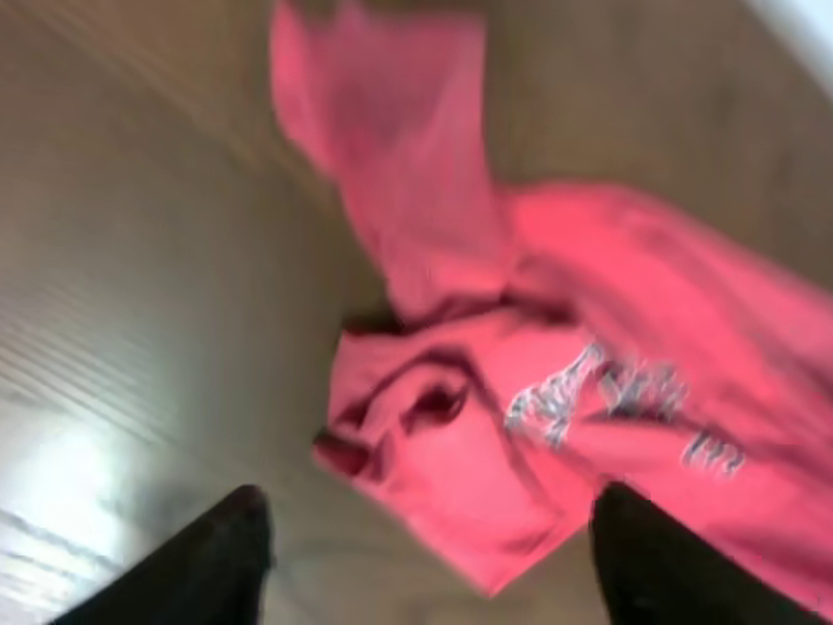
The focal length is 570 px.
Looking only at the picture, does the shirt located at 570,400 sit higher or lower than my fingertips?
higher
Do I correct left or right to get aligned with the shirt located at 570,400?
right
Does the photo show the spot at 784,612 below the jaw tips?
yes
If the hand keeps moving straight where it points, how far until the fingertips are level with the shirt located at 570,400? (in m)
0.27 metres
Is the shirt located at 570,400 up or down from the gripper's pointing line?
down
